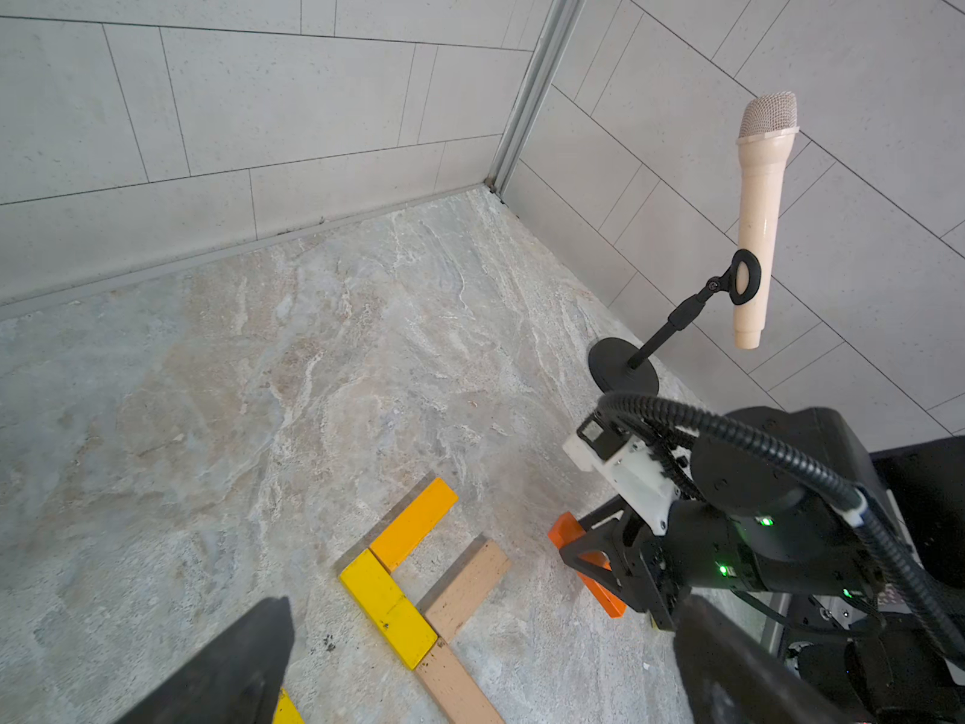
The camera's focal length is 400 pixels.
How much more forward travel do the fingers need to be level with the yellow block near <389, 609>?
Roughly 15.0 centimeters.
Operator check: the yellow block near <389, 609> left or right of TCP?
Left for the yellow block near <389, 609>.
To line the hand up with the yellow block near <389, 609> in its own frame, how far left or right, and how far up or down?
Move the gripper 7.5 centimeters left and 21.3 centimeters down.
